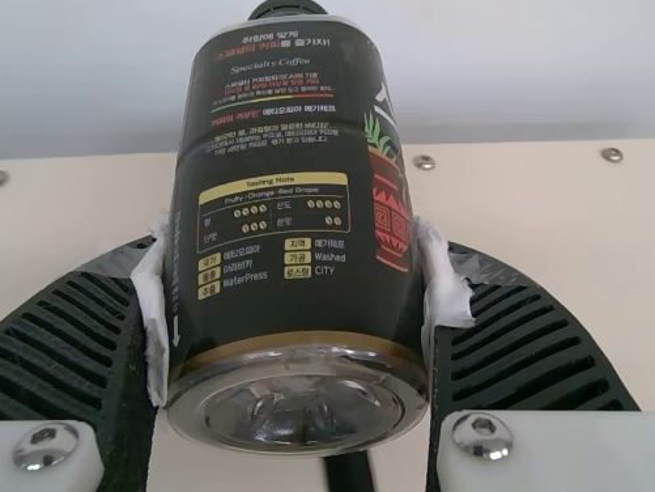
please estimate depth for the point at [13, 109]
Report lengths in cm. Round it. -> 33
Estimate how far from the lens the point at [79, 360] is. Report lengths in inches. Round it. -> 3
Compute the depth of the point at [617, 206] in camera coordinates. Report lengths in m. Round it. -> 0.31
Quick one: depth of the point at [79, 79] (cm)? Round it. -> 32
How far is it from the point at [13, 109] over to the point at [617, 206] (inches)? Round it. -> 15
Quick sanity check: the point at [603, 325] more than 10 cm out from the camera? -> yes
